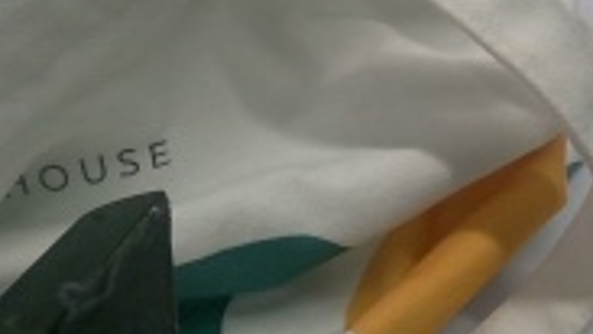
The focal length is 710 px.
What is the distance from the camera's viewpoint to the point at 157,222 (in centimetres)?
9.4

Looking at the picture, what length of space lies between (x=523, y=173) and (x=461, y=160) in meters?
0.019

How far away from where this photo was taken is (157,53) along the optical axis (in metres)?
0.201

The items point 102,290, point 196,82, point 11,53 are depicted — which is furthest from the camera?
point 196,82

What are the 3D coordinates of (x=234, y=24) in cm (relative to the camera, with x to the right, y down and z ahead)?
(-1.7, -4.0, 20.2)

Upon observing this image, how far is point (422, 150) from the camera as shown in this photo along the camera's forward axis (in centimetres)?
19.6

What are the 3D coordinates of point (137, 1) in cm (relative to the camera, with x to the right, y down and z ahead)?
(-4.1, -4.3, 19.0)

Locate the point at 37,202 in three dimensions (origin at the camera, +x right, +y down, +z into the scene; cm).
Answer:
(-7.5, 1.1, 21.0)

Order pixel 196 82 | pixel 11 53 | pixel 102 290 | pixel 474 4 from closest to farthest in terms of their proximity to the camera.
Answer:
pixel 102 290 < pixel 474 4 < pixel 11 53 < pixel 196 82

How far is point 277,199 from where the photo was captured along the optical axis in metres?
0.193

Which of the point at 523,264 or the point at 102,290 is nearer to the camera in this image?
the point at 102,290

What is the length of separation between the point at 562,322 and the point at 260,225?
89 millimetres

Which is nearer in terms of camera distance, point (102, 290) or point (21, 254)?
point (102, 290)

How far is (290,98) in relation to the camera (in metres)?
0.208

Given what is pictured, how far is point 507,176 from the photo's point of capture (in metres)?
0.198

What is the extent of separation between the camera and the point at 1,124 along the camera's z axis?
192mm

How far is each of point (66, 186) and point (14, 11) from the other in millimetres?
53

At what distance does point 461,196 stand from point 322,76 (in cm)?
5.4

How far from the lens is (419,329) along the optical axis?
0.615 ft

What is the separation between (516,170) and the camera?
0.197 m

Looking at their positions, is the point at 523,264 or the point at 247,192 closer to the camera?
the point at 247,192

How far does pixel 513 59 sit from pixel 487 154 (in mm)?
38
